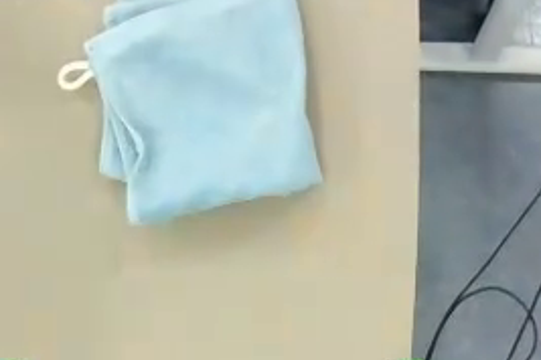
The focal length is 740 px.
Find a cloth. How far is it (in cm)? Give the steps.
Location: (197, 63)
Edges: (104, 106), (305, 80)
Apparent size = √((305 - 104)² + (106 - 80)²) = 203 px
Real size ≈ 16.2 cm
Distance from the camera = focal length · real size / apparent size = 740 · 16.2 / 203 = 59.1 cm
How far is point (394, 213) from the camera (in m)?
0.555
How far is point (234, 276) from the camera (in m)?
0.571
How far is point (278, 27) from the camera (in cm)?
56.8
